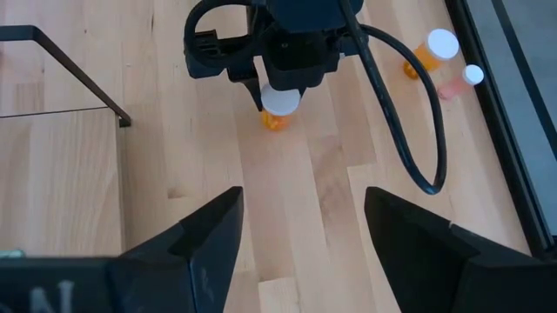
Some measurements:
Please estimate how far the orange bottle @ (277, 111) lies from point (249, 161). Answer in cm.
8.4 cm
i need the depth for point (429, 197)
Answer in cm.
39.3 cm
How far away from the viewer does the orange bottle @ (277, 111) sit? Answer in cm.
32.2 cm
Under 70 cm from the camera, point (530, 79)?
nope
